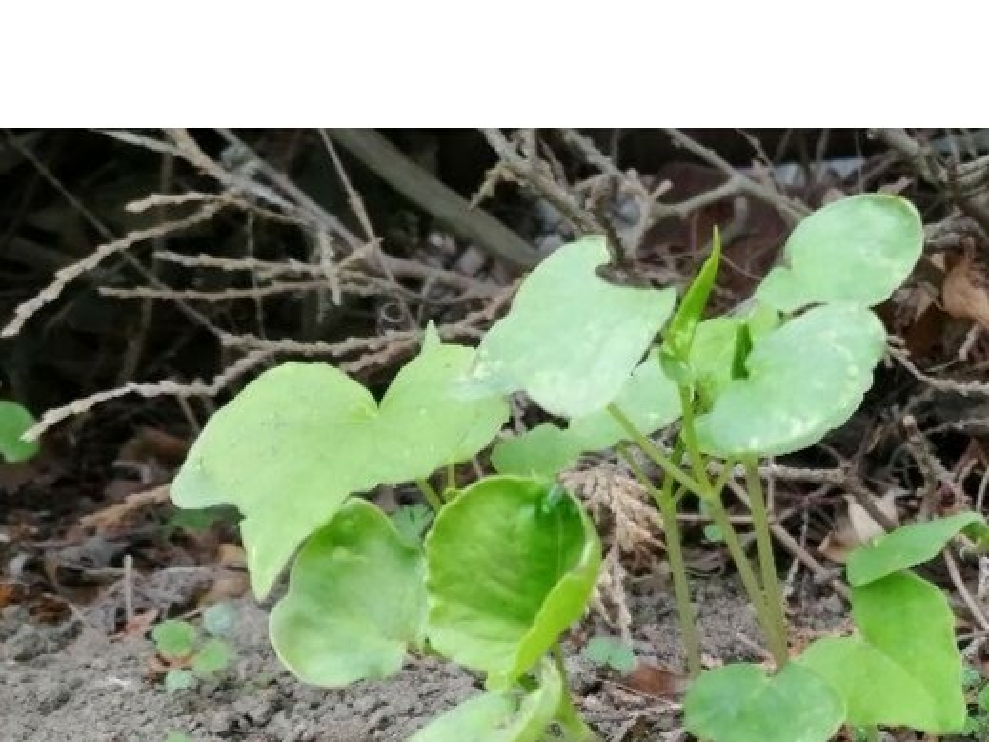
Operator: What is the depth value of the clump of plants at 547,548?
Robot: Around 471 mm
